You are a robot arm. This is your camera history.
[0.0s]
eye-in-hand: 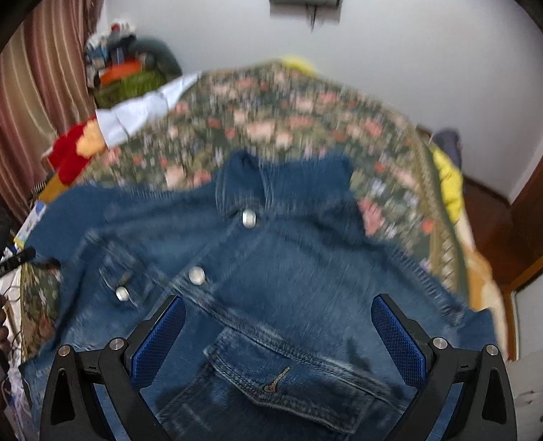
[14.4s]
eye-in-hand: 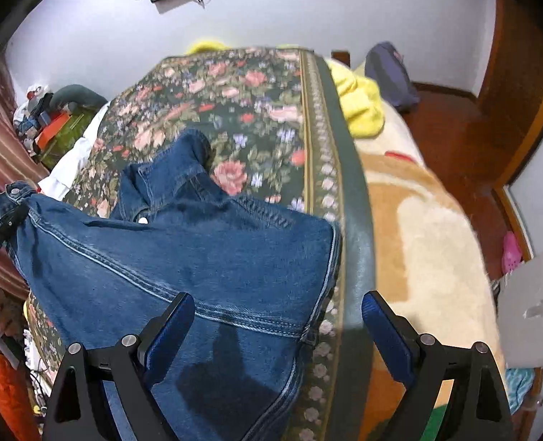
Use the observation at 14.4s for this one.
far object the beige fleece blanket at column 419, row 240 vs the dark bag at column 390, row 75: The dark bag.
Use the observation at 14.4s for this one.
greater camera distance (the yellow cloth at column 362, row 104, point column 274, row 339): The yellow cloth at column 362, row 104.
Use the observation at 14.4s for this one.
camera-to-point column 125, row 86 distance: 1.10 meters.
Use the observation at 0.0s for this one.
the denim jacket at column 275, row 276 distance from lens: 0.20 meters.
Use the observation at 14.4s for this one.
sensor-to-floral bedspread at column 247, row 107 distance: 0.32 meters.
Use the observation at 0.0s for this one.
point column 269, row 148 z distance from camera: 0.34 meters.
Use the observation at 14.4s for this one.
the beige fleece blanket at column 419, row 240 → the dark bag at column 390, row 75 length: 1.30 meters.
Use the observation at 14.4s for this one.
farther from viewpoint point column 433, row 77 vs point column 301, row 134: Point column 433, row 77.
